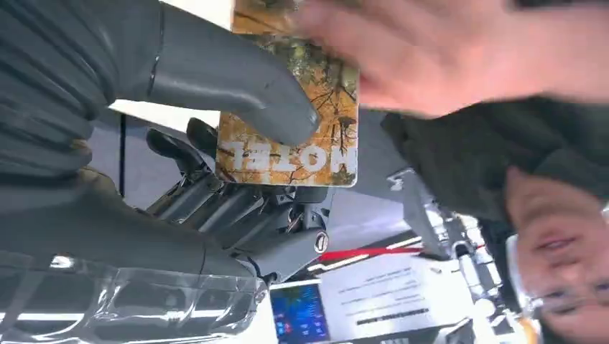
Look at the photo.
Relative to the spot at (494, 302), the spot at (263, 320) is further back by 2.27 m.
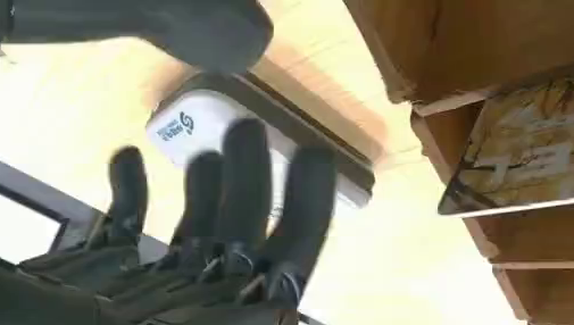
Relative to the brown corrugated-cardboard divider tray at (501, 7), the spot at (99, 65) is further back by 0.16 m.
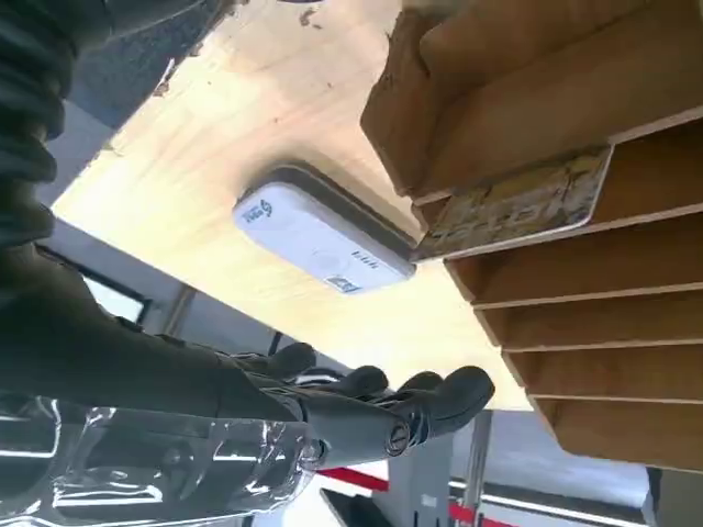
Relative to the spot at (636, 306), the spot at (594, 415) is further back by 0.04 m.
